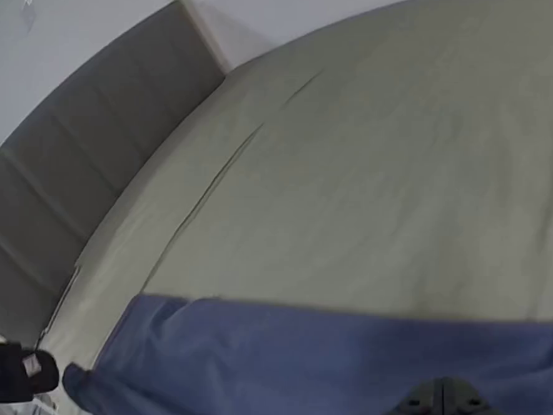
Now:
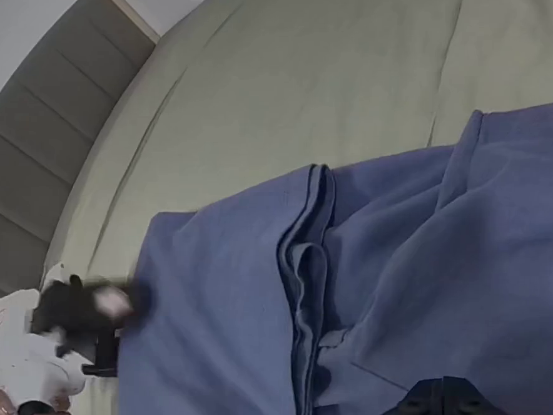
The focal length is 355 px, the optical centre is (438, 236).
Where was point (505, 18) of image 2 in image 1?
out of view
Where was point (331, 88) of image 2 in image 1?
[429, 216]
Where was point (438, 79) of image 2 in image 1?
[540, 240]
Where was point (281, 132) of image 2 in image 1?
[374, 249]
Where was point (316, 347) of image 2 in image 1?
out of view
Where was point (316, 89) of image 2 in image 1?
[413, 211]
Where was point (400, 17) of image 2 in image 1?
[500, 151]
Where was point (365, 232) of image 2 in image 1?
hidden
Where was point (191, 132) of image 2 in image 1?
[266, 204]
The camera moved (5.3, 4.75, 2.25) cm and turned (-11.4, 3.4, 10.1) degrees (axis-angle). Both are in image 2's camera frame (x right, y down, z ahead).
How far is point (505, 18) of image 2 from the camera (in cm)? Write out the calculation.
In image 1: out of view, so can't triangulate
Depth by eye ≈ 23.2 cm
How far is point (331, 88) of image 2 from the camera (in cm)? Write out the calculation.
In image 1: (429, 216)
Lens distortion: too large to triangulate
Depth by eye ≈ 25.9 cm
